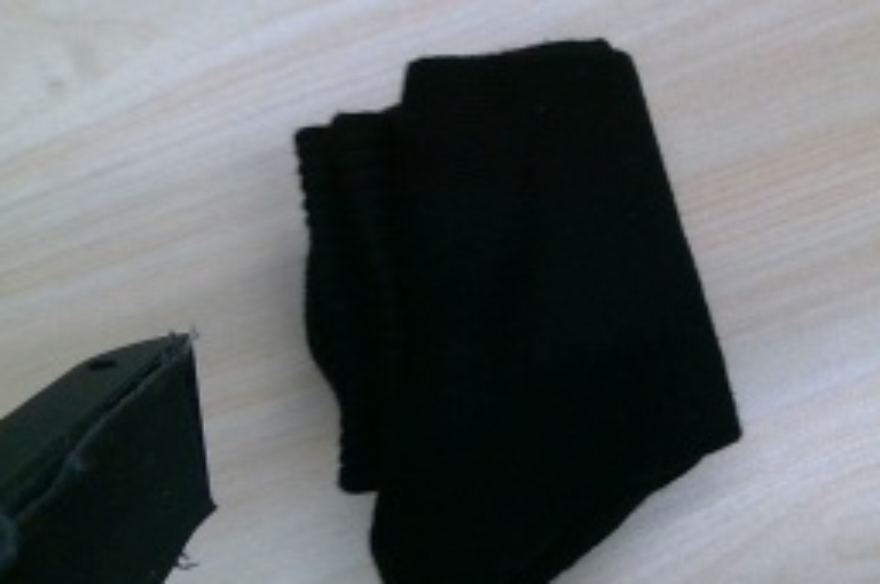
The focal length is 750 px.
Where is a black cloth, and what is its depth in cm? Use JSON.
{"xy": [510, 331], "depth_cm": 14.5}
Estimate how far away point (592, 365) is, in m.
0.148
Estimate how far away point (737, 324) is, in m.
0.174
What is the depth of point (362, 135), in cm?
14.9
